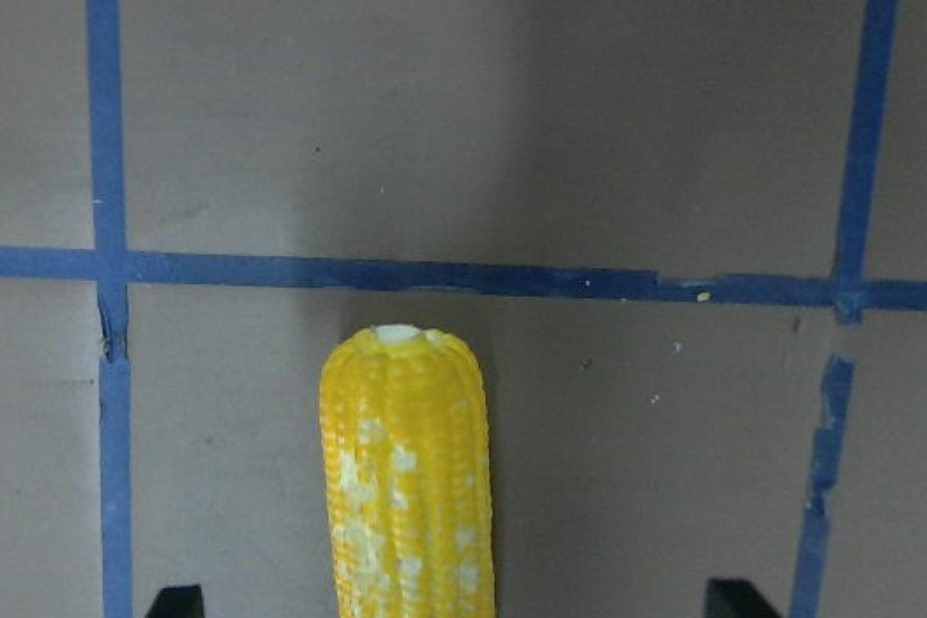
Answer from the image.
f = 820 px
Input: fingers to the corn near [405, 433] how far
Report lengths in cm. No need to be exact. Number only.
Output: 7
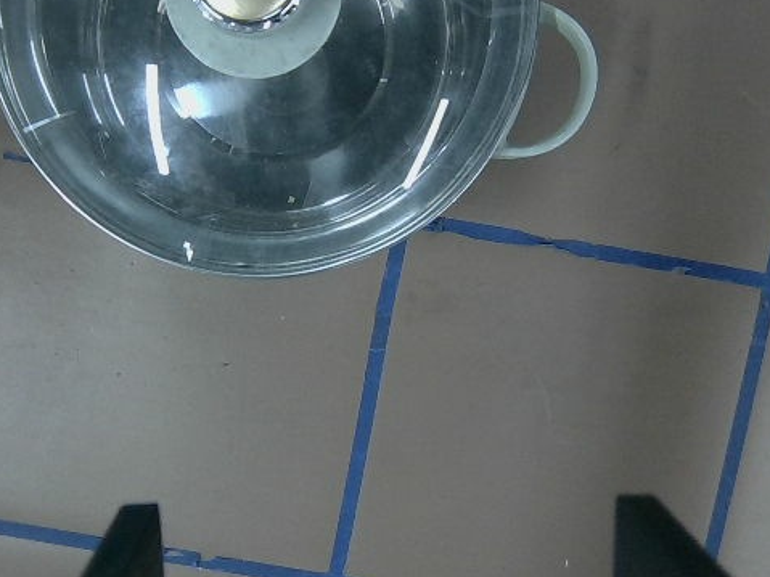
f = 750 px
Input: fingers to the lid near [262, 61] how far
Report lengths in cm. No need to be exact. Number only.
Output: 18
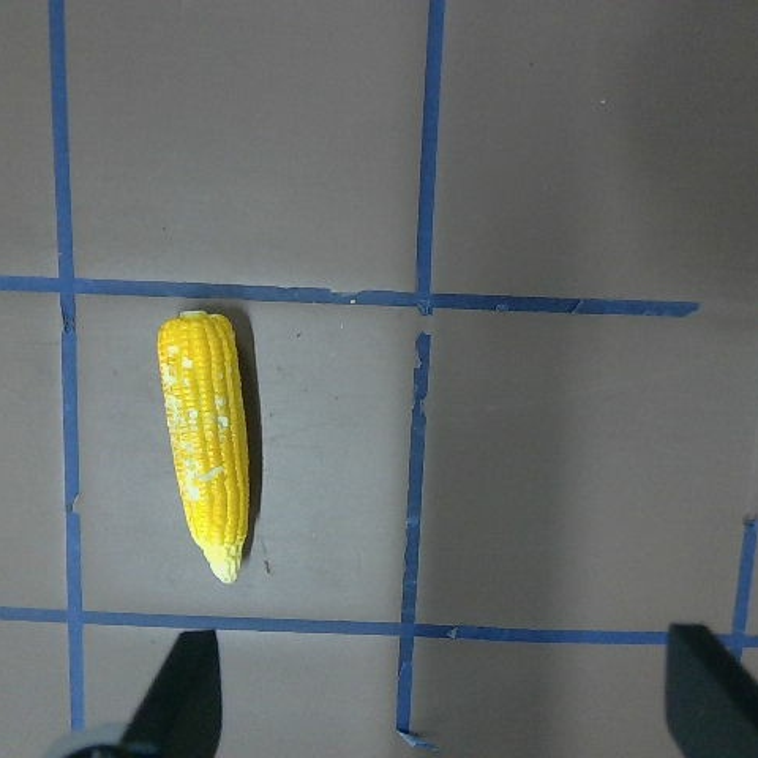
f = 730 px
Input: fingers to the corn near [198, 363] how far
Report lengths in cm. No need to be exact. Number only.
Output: 32
